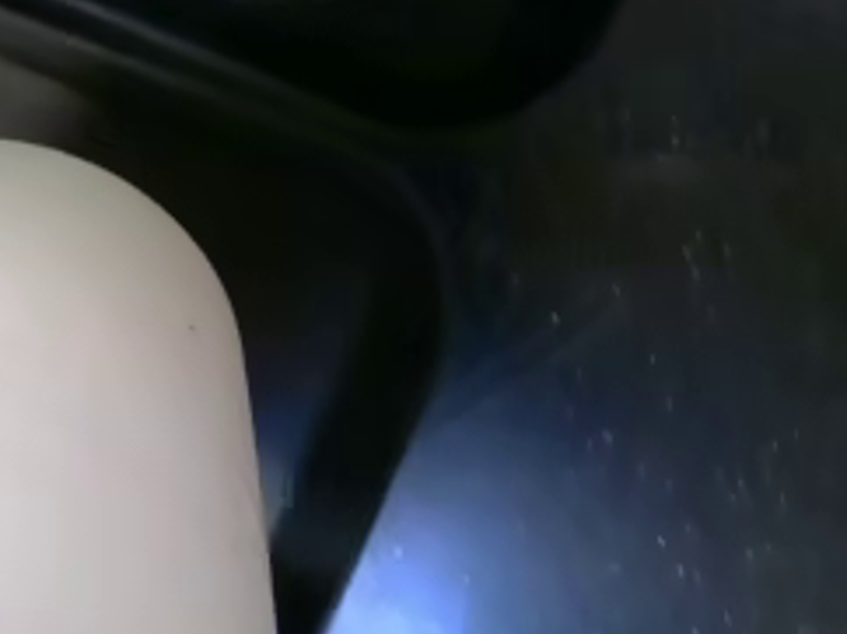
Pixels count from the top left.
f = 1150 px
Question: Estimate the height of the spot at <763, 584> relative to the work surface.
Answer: Relative to the work surface, the height of the spot at <763, 584> is 0.000 meters.

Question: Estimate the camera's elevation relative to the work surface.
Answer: The camera is 0.165 meters above the work surface.

